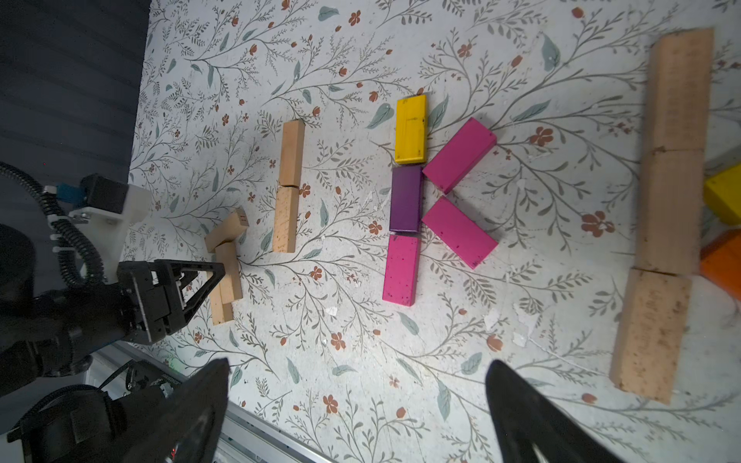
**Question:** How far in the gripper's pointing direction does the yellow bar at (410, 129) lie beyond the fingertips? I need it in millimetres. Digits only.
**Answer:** 204

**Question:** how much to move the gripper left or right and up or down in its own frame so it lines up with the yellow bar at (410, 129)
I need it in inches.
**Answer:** right 1.9, up 2.1

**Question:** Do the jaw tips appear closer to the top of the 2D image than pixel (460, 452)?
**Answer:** Yes

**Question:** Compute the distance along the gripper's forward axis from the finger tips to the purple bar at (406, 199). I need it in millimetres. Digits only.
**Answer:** 173

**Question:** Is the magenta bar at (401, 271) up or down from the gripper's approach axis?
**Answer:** down

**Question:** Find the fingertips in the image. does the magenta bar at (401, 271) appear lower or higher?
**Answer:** Higher

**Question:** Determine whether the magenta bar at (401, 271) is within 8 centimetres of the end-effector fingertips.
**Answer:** No

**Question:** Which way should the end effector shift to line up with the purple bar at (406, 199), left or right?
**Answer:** right

